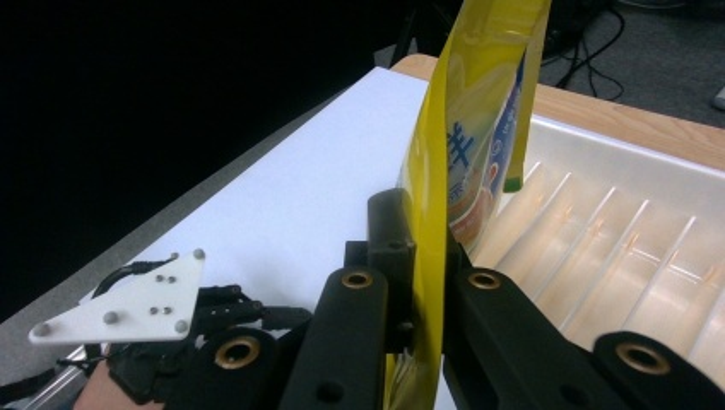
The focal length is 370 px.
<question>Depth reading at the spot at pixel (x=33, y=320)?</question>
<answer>Somewhere near 130.9 centimetres.</answer>
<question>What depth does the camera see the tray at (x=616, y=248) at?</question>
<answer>Approximately 24.9 centimetres.</answer>
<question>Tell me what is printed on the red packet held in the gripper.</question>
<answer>The packet is yellow, not red; it has blue lettering.</answer>
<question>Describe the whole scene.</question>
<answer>A black two-fingered gripper holds a shiny yellow packet upright over a work surface with a large white sheet on it. To the right is a pale ridged tray, and at the lower left is a white plate with small grey balls on it, next to some black hardware. The upper left is very dark, and cables lie on the grey floor in the background.</answer>
